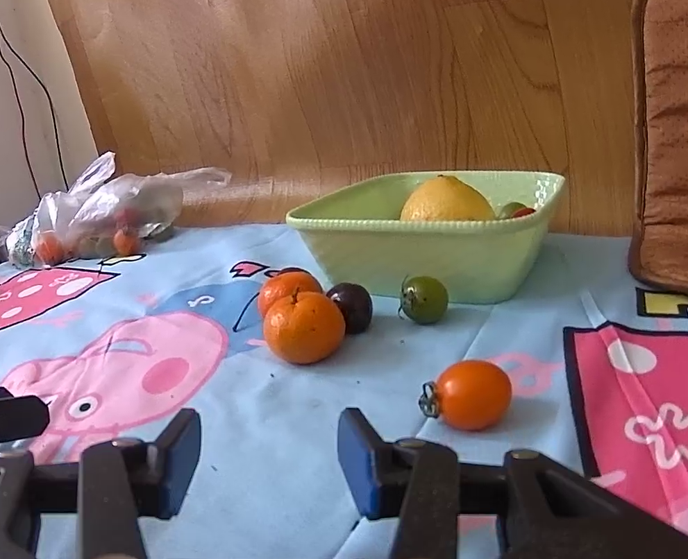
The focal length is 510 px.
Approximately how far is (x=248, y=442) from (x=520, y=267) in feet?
0.583

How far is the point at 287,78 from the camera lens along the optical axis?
20.28 inches

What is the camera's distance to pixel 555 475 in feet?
0.262

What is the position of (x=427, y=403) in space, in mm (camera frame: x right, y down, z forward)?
(33, 48, 198)

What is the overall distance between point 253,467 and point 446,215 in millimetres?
197

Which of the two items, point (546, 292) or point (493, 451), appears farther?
point (546, 292)

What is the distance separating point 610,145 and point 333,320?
306 mm

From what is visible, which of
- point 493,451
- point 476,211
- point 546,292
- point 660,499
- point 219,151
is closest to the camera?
point 660,499

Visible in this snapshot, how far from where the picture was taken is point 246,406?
0.772ft

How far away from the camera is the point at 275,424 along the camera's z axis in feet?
0.718

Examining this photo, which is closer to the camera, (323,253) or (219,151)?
(323,253)

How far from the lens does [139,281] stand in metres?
0.433

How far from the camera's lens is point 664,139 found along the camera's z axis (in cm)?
35.0

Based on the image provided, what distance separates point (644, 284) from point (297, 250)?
28.5cm

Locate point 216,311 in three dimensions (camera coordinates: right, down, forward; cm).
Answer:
(-8.7, 2.1, 34.7)

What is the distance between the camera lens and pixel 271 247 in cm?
46.2

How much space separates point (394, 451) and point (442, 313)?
7.44 inches

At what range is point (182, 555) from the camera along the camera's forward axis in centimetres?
15.4

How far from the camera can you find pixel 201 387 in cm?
25.7

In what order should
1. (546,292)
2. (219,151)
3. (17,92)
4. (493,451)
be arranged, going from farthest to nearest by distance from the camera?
(17,92)
(219,151)
(546,292)
(493,451)

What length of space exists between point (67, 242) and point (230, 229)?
0.658 ft

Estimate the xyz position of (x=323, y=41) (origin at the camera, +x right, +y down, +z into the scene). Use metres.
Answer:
(-0.014, -0.234, 0.472)

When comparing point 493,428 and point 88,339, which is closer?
point 493,428
